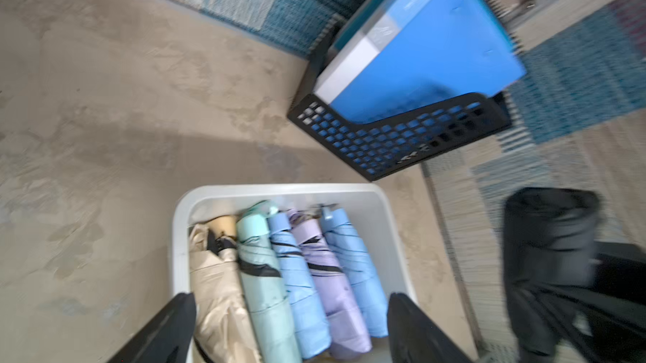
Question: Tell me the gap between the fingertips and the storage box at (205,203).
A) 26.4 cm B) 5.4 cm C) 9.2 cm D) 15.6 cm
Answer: D

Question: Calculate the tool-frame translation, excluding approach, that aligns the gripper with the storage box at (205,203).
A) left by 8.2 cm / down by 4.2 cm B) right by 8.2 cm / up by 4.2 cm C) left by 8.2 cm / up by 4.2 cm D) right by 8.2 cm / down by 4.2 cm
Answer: A

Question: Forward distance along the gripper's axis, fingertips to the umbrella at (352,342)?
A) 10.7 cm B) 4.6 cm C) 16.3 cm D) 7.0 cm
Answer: A

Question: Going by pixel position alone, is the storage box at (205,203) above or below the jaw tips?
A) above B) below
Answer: A

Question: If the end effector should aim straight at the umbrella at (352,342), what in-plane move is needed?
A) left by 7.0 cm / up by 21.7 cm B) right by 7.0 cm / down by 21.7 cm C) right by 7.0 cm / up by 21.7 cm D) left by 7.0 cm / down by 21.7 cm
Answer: B

